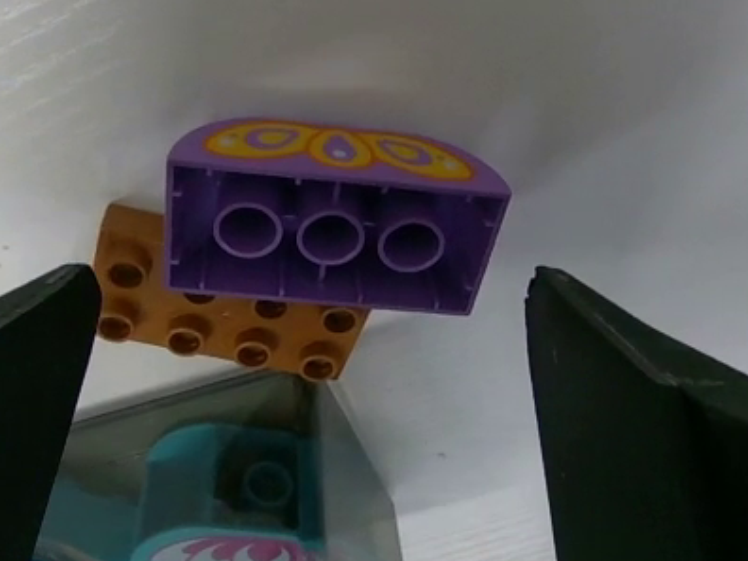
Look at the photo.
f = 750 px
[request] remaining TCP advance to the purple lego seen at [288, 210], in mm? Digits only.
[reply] 7
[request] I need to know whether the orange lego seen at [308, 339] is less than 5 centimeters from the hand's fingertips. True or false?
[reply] True
